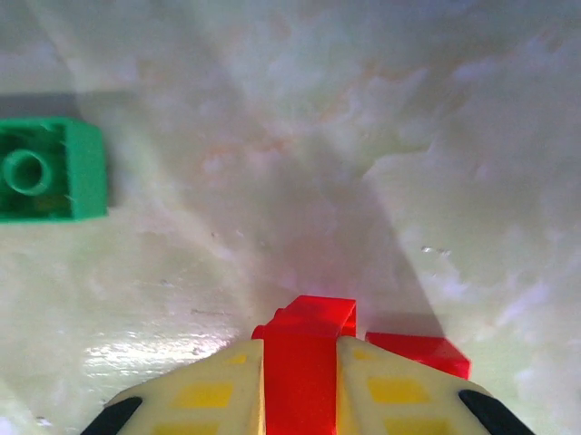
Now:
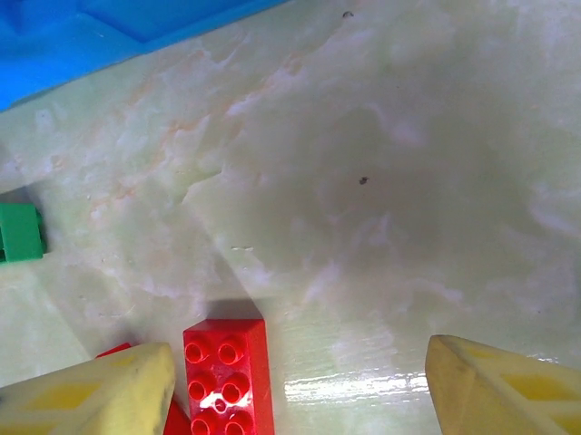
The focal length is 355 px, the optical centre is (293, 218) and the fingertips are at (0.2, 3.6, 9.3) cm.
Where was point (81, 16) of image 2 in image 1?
out of view
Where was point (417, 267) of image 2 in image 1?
out of view
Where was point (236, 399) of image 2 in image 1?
out of view
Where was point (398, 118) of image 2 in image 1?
out of view
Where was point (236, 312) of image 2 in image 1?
[412, 326]
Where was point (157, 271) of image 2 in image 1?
[305, 263]
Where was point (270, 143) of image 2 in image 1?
[500, 129]
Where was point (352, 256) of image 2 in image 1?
[564, 280]
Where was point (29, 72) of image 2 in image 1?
out of view
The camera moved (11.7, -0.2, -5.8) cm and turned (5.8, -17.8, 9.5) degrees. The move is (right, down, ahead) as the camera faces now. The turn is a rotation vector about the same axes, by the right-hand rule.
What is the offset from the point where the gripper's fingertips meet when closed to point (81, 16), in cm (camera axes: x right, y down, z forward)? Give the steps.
Same point in image 1: out of view, so can't triangulate
Depth by eye ≈ 12.6 cm
Right of the camera ≈ -7.6 cm
Down from the camera ≈ -7.3 cm
Offset = (right, down, depth) − fingertips = (-7.6, -7.3, 12.6) − (0.2, 3.6, 9.3) = (-7.8, -10.9, 3.3) cm
Between the fingers? no
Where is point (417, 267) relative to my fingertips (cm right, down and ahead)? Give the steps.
Same point in image 1: out of view, so can't triangulate
Depth by eye ≈ 14.3 cm
Right of the camera = (x − centre x) × depth ÷ focal length = (417 − 293) × 14.3 ÷ 355 = 5.0 cm
Down from the camera = (y − centre y) × depth ÷ focal length = (267 − 218) × 14.3 ÷ 355 = 2.0 cm
Offset = (right, down, depth) − fingertips = (5.0, 2.0, 14.3) − (0.2, 3.6, 9.3) = (4.8, -1.6, 5.0) cm
Between the fingers? no
